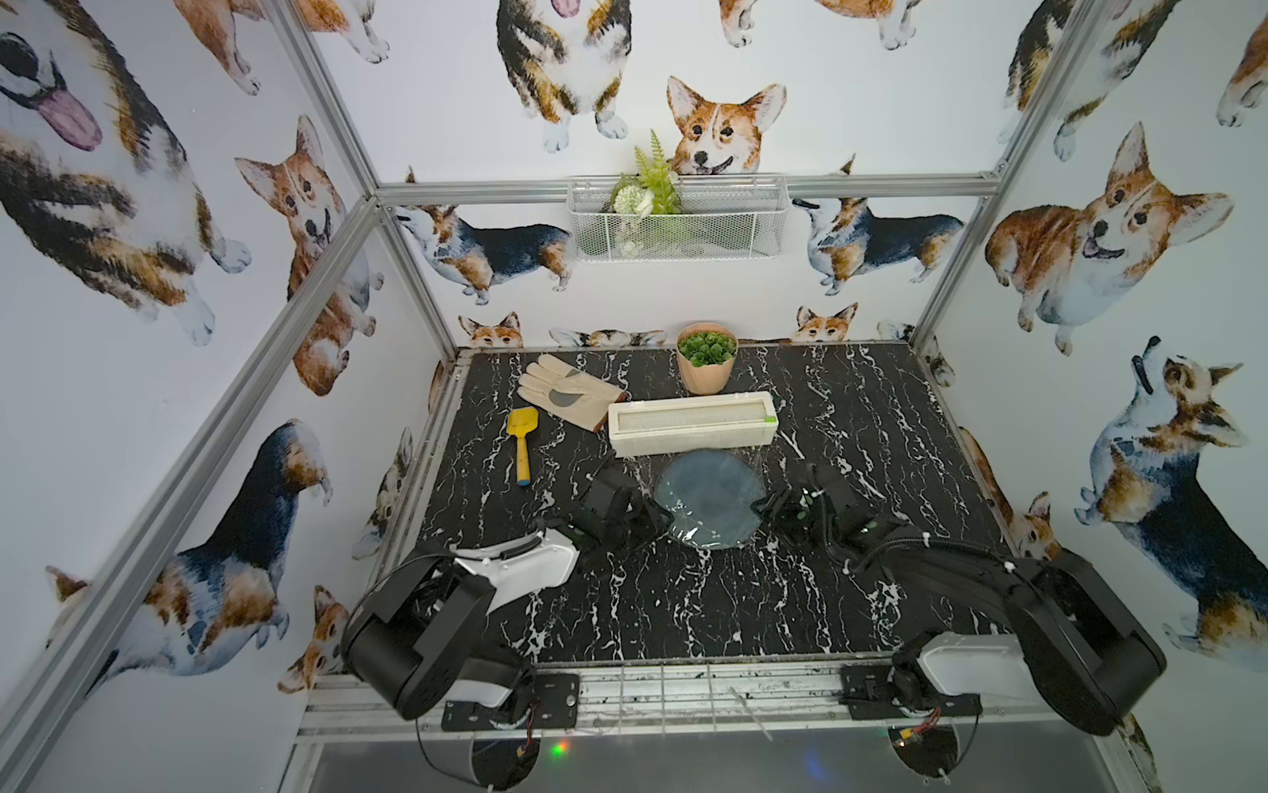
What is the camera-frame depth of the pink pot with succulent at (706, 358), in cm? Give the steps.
Actual size ≈ 12.4 cm
Edges: (677, 358), (736, 358)
Size in the image = 736 − 677 = 59 px
Focal length ≈ 490 px
Distance = focal length × actual size / size in the image = 490 × 12.4 / 59 = 103.0 cm
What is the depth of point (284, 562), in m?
0.708
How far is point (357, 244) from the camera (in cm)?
87.5
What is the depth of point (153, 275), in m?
0.533
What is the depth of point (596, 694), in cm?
76.6
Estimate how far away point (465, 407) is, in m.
1.130
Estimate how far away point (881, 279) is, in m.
1.145
